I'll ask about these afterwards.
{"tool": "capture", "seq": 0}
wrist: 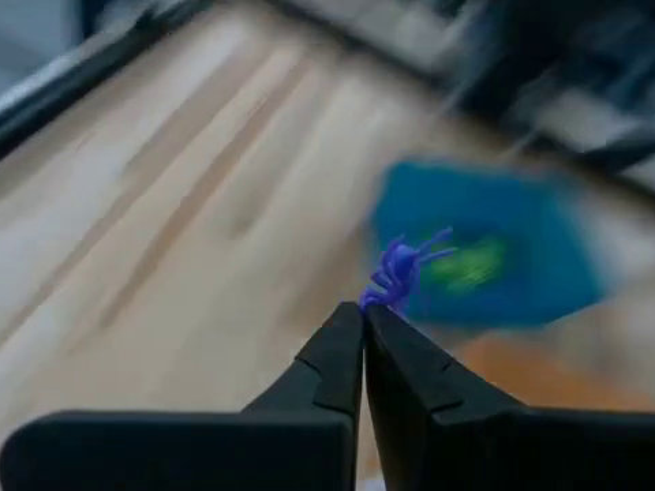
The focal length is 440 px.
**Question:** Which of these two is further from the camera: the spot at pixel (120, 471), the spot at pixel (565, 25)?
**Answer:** spot at pixel (565, 25)

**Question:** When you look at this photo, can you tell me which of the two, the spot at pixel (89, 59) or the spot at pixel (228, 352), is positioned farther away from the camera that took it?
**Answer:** spot at pixel (89, 59)

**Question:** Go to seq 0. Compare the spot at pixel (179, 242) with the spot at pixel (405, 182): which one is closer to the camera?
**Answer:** spot at pixel (179, 242)

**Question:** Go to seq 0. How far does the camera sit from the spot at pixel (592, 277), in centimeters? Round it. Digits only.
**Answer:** 37

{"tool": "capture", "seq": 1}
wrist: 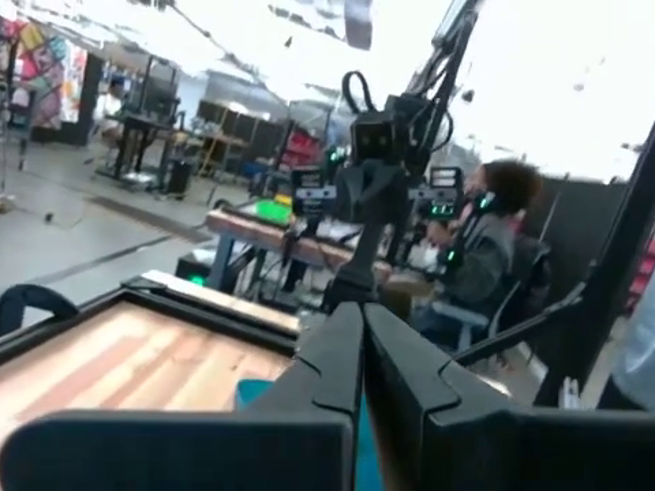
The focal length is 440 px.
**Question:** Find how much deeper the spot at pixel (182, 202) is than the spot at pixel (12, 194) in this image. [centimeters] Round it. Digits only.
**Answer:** 171

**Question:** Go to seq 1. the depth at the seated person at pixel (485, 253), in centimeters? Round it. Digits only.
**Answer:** 198

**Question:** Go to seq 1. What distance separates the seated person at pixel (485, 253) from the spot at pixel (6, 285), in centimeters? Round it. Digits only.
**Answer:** 265

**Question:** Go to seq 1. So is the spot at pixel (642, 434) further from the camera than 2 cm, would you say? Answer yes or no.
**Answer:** yes

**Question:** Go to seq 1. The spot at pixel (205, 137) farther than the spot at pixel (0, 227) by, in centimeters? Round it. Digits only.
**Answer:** 226

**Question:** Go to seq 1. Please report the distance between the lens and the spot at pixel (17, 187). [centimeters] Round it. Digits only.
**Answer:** 449

